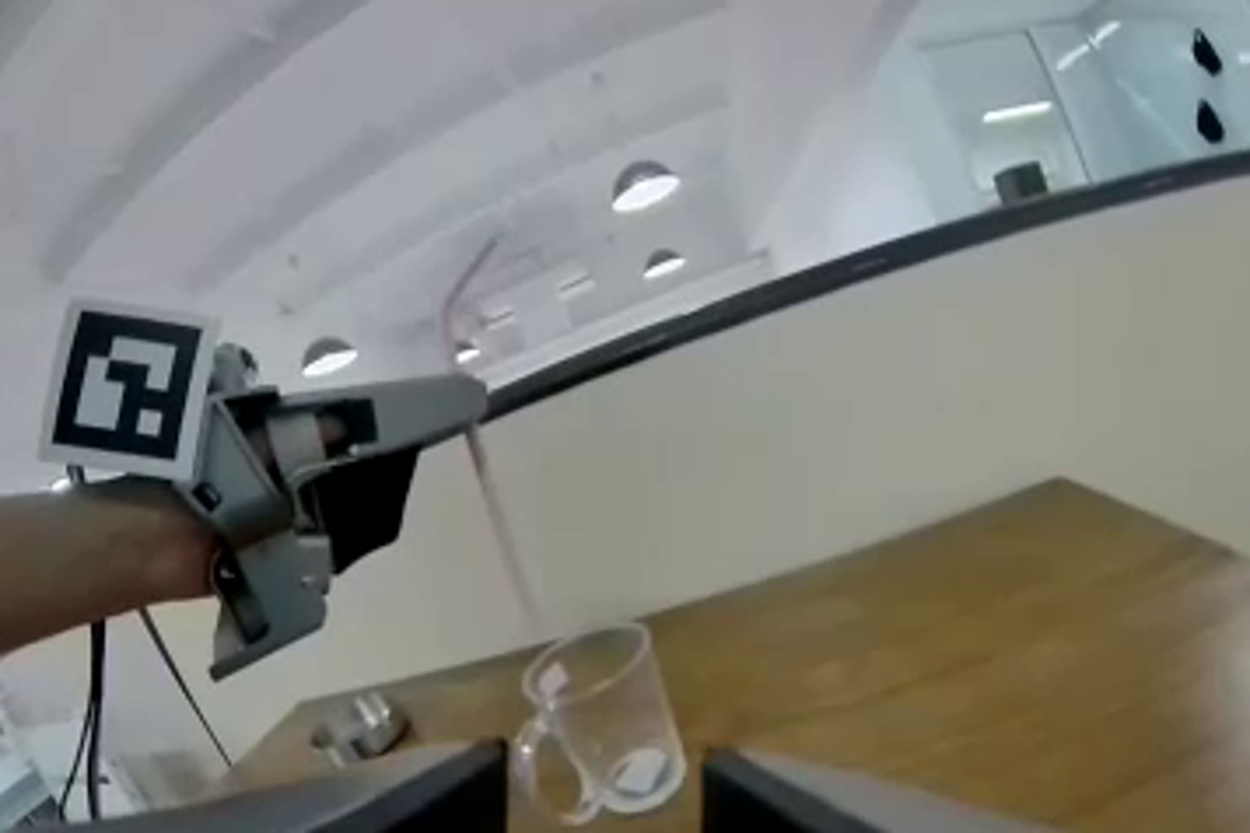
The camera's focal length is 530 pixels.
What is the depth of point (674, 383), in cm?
51.5
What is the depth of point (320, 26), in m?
2.339
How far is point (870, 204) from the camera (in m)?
3.251
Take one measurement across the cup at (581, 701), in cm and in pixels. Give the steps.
Actual span ≈ 11.6 cm
Endpoints: (563, 637), (613, 812)
Span in pixels = √((613 - 563)² + (812 - 637)²) = 182 px
